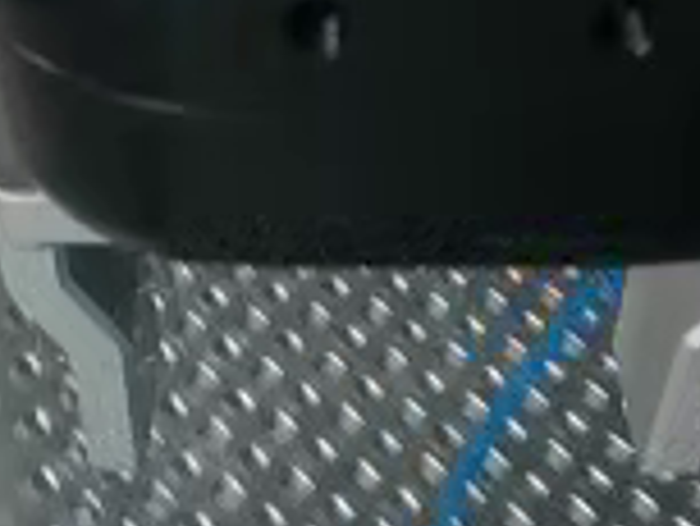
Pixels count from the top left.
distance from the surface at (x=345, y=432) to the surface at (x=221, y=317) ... 5.5 centimetres
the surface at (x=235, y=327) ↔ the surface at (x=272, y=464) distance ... 5.1 centimetres
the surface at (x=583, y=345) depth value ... 44.6 centimetres
